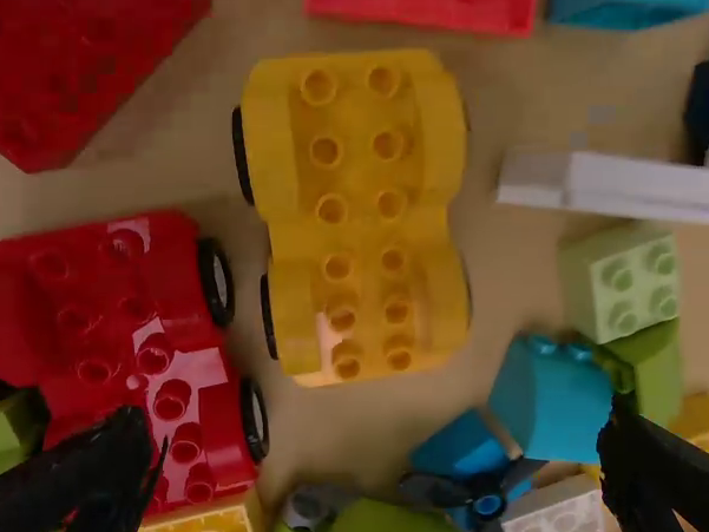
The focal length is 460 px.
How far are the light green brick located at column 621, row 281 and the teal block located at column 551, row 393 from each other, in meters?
0.046 m
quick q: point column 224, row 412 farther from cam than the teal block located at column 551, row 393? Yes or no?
no
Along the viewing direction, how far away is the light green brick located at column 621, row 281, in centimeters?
15.2 cm
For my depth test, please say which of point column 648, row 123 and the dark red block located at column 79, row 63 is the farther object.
point column 648, row 123
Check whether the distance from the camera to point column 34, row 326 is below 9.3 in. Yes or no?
yes
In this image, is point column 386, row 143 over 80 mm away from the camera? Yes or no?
yes
